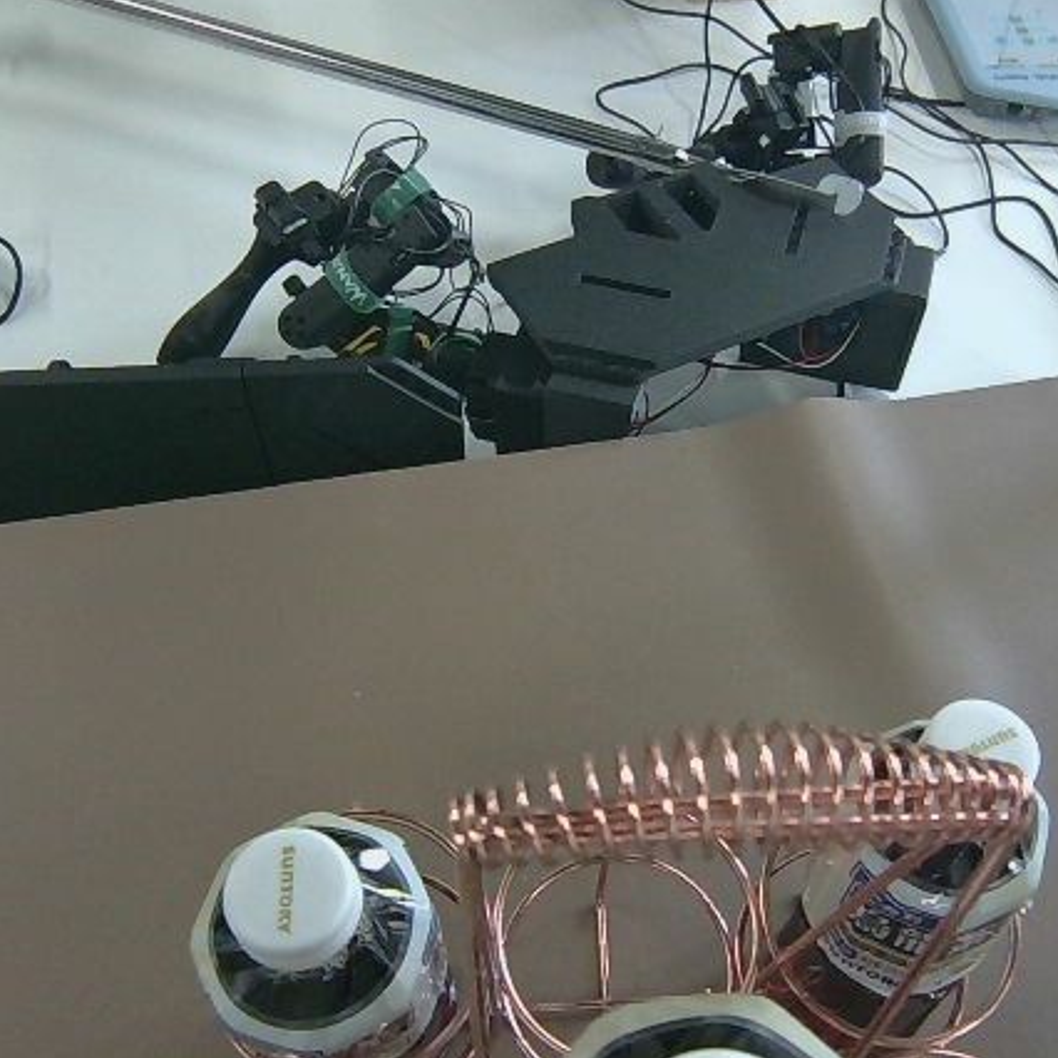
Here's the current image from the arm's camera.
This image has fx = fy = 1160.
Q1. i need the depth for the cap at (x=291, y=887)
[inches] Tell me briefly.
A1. Depth: 12.7 inches.

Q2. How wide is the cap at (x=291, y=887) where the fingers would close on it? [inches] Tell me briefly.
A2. Something like 1.5 inches.

